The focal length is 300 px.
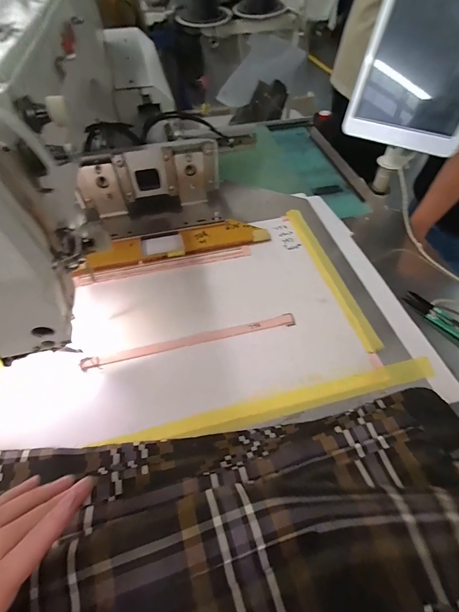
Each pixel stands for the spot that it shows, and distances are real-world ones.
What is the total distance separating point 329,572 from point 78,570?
0.621 ft

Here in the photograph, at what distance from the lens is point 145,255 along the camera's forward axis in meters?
0.466

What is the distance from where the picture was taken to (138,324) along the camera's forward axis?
1.318ft

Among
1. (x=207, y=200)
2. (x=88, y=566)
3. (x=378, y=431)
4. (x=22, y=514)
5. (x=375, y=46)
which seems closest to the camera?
(x=22, y=514)

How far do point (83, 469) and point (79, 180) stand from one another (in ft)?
1.262

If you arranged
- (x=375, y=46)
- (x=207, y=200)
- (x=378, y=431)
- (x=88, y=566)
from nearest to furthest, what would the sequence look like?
(x=88, y=566) < (x=378, y=431) < (x=375, y=46) < (x=207, y=200)

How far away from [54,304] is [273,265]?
1.010ft

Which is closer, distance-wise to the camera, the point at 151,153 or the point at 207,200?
the point at 151,153

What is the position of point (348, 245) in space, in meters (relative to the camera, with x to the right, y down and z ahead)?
(0.191, -0.097, 0.482)

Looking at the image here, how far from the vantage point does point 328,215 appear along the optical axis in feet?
1.716

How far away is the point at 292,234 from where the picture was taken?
0.497 metres

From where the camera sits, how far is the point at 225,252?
0.467 meters

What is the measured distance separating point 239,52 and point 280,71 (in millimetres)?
114

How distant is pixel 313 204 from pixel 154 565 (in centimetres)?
53.2

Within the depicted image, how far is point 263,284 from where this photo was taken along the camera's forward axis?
443 mm

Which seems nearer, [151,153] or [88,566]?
[88,566]

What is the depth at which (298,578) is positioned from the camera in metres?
0.230

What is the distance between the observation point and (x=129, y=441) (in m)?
0.311

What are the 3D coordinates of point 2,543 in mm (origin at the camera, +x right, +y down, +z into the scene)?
(-139, 146, 184)

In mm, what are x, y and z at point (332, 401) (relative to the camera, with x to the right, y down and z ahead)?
(114, 106, 334)

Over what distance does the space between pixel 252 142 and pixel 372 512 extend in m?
0.620

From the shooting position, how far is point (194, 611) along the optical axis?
0.214m

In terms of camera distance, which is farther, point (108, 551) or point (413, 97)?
point (413, 97)
